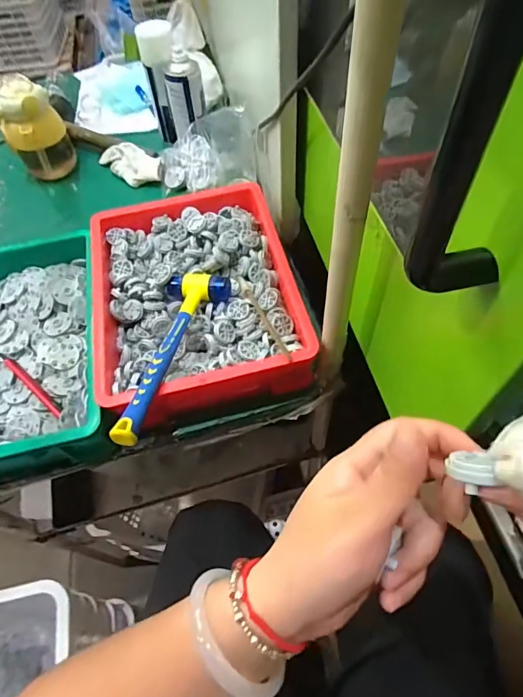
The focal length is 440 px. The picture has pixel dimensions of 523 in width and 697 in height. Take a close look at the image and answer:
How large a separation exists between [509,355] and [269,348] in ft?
1.076

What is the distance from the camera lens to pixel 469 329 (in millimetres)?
311

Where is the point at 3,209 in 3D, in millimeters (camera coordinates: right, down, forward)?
(-489, -263, 829)

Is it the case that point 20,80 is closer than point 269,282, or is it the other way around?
point 269,282

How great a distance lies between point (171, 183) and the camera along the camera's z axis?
32.89 inches

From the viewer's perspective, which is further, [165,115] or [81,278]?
[165,115]

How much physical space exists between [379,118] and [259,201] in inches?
15.82

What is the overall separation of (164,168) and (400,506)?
0.819m

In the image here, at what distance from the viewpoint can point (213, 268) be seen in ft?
2.114

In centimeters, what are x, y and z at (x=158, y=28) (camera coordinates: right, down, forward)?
(-18.2, -56.9, 77.9)

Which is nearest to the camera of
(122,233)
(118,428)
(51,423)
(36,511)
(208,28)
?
(118,428)

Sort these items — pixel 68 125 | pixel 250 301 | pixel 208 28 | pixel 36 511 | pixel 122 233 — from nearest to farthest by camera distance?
pixel 250 301 < pixel 122 233 < pixel 36 511 < pixel 68 125 < pixel 208 28

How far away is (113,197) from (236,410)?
1.997 ft

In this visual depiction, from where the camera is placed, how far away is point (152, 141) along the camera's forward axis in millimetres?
943

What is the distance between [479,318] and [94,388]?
407 mm

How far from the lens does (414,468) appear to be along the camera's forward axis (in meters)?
0.196

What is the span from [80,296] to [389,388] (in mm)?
442

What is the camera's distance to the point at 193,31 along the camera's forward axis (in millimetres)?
1050

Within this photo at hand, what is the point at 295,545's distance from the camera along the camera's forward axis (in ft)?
0.696

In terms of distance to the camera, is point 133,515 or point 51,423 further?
point 133,515

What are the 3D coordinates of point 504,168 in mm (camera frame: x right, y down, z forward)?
(136, -100, 245)

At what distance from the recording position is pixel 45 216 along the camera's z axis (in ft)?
2.806

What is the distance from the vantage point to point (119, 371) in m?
0.556
